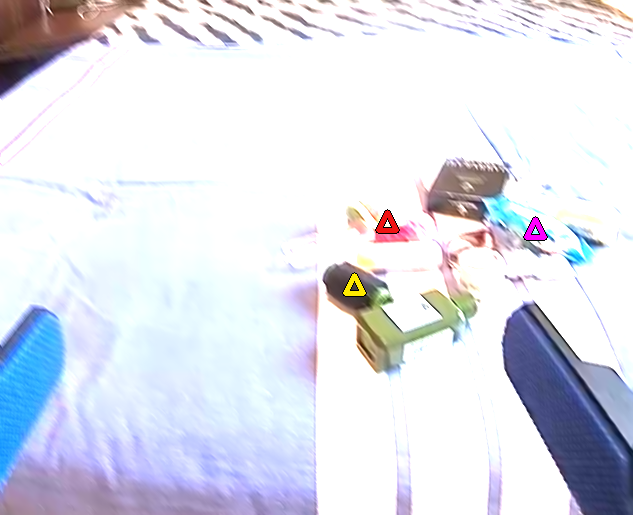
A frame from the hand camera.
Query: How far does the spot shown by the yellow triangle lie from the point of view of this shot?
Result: About 14.8 in.
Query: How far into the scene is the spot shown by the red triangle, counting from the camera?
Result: About 17.3 in.
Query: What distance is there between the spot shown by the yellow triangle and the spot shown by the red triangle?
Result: About 3.4 in.
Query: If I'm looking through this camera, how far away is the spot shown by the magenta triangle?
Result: About 15.5 in.
